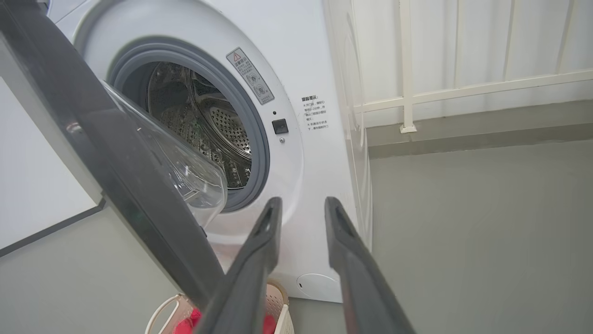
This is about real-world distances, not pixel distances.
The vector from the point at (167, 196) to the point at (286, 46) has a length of 21 cm.
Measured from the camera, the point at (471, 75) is 91 cm away.
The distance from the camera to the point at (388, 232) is 67 cm.
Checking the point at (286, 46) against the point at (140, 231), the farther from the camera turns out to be the point at (286, 46).
